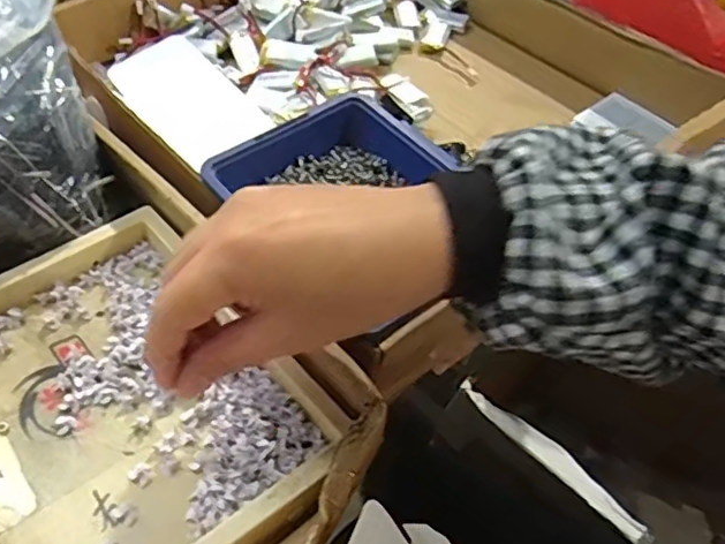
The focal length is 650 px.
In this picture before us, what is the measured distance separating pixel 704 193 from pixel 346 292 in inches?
4.98

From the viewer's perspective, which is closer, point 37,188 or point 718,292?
point 718,292

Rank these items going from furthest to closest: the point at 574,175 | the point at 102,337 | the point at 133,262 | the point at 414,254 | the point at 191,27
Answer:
the point at 191,27
the point at 133,262
the point at 102,337
the point at 574,175
the point at 414,254

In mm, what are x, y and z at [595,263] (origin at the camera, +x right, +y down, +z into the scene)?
(77, -3, 241)

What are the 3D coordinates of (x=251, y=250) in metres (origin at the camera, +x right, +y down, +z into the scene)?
(-0.040, -0.007, 0.229)

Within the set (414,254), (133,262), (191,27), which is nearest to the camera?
(414,254)

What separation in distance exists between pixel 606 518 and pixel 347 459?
1.783ft

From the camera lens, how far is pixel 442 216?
0.24 m

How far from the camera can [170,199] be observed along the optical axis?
0.35 meters

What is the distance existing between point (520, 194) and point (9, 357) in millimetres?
264

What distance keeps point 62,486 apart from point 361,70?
0.38 meters

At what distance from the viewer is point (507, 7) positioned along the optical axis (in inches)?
22.66

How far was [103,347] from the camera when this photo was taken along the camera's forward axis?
1.087 ft

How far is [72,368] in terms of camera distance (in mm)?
320

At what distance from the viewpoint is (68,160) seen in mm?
351

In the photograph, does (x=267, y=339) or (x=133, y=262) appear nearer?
(x=267, y=339)

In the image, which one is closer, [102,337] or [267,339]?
[267,339]

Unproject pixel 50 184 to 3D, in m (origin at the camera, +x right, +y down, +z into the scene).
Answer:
(-0.175, -0.049, 0.342)

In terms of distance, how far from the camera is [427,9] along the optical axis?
0.60 metres

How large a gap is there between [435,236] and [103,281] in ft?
0.70

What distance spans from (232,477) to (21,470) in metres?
0.10

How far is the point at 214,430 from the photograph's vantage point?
0.31 meters

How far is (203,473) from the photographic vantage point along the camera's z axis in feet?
0.97
